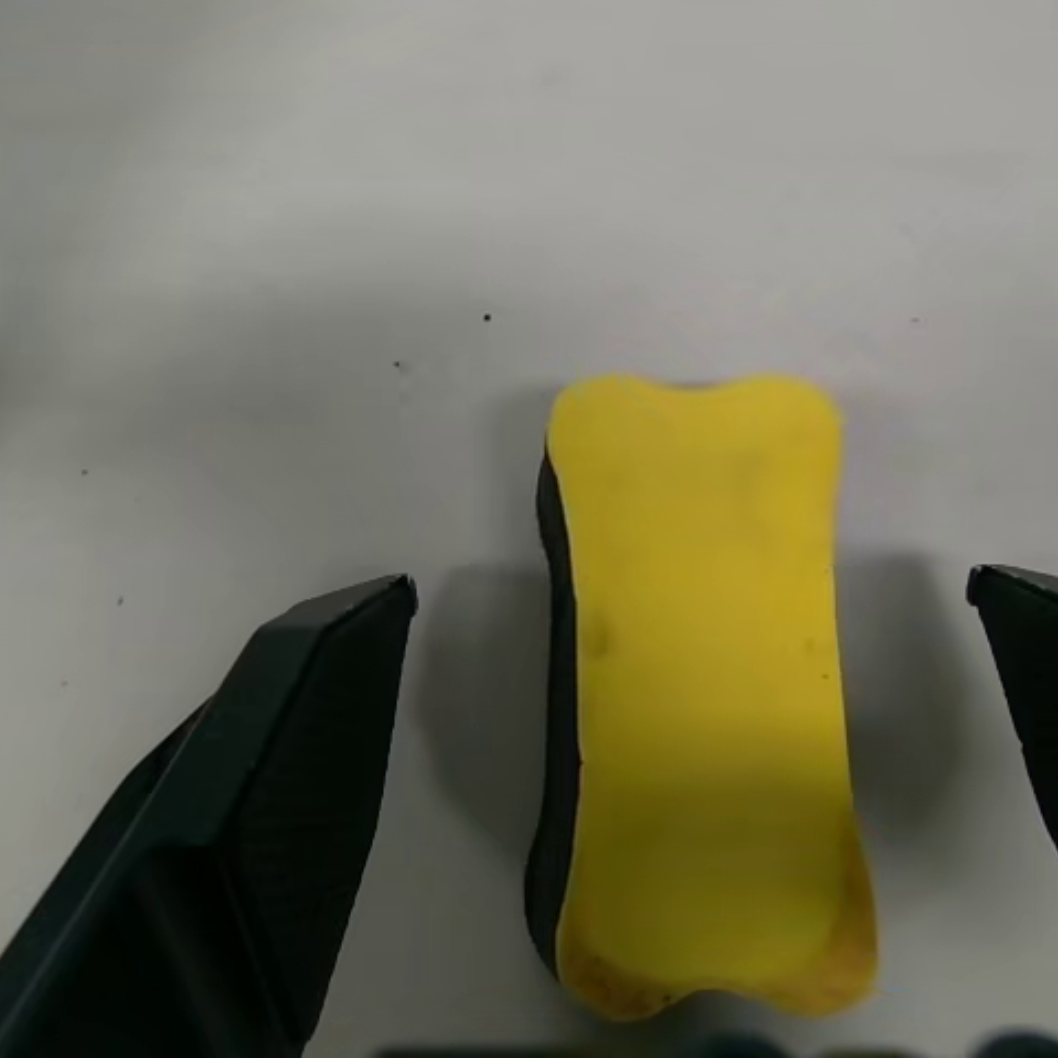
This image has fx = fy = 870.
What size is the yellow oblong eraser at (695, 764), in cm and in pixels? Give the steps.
Real span: about 6.9 cm
Opposite edges: (684, 388), (703, 987)
Apparent span = sqrt((703 - 684)^2 + (987 - 388)^2) = 599 px
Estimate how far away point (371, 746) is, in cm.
8.4
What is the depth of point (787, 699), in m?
0.097
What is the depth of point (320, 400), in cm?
13.0
